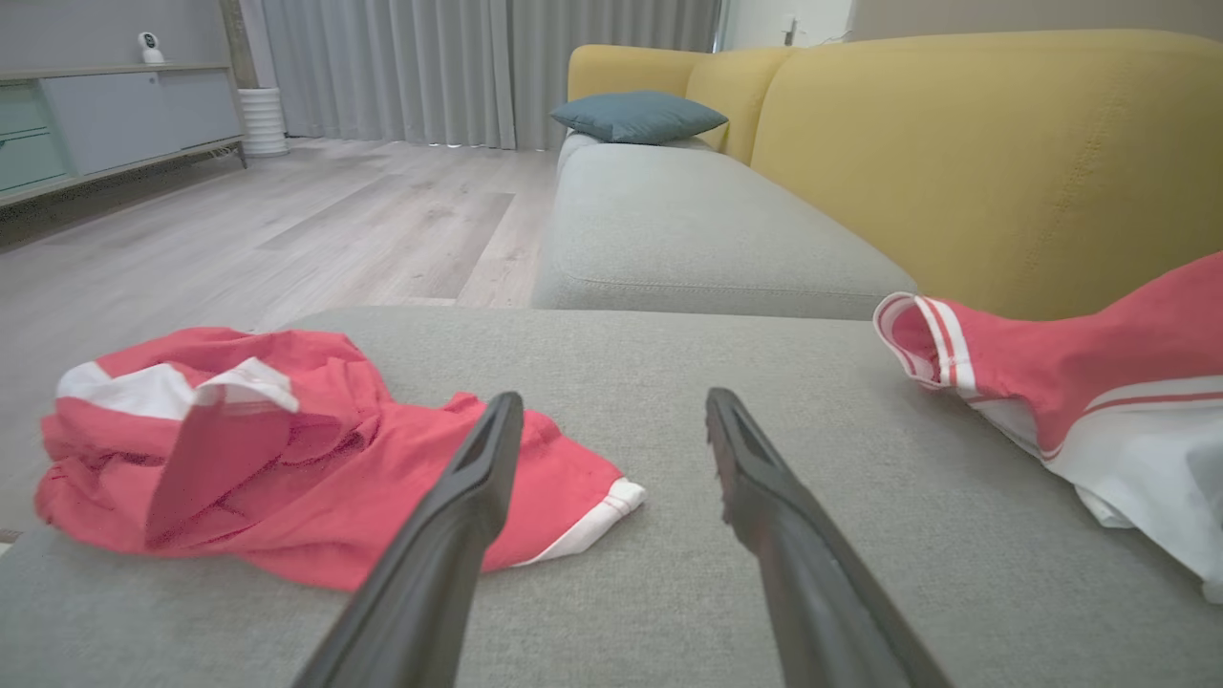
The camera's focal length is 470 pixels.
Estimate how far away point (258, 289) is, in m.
1.248
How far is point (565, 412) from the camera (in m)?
0.296
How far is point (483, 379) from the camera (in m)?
0.325
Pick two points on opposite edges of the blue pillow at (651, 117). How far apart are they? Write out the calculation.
Physical span: about 63.7 cm
Opposite edges: (552, 117), (725, 117)
Span in pixels = 725 - 552 = 173 px
